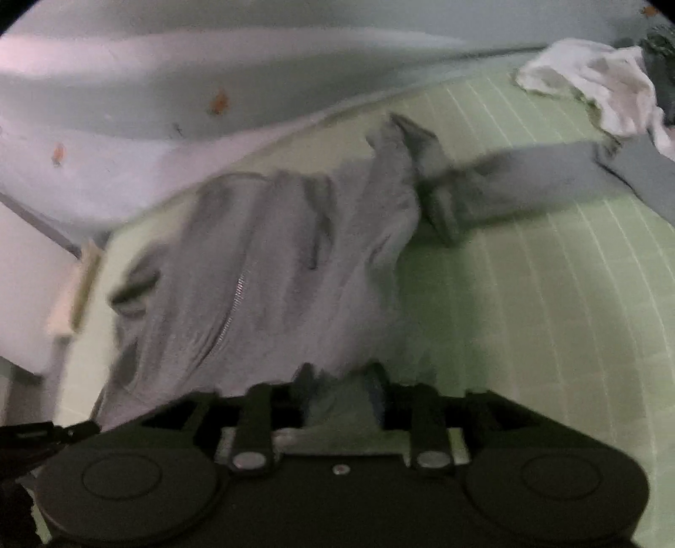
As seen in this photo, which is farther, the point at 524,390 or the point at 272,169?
the point at 272,169

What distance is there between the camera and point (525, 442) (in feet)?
0.183

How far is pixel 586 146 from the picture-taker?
0.254m

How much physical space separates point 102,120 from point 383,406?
69.7 cm

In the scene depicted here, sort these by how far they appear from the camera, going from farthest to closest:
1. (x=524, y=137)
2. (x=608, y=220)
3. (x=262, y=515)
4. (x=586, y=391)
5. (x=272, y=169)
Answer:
(x=272, y=169) > (x=524, y=137) > (x=608, y=220) > (x=586, y=391) > (x=262, y=515)

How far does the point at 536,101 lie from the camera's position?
0.319m

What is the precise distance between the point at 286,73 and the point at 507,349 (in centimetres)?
47.2

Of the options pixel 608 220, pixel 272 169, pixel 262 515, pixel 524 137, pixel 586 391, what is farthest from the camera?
pixel 272 169

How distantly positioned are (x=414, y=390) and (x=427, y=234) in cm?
21.3

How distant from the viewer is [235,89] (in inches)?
16.53

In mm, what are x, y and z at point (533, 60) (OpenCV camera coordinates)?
(289, -347, 314)

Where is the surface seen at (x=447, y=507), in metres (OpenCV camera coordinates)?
(0.018, 0.036, 0.042)

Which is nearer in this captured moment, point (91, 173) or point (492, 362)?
point (492, 362)

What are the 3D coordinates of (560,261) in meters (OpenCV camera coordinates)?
(0.181, -0.026, 0.216)

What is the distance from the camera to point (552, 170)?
260 mm

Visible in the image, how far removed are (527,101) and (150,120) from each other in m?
0.629

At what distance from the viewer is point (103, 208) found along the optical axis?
59.8cm

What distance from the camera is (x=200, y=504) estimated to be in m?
0.041

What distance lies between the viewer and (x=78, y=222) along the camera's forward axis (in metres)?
0.622

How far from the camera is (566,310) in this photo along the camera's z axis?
7.68 inches

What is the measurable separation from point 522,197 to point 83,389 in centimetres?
69.2

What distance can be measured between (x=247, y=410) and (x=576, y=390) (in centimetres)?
20.6

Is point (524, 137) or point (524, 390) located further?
point (524, 137)
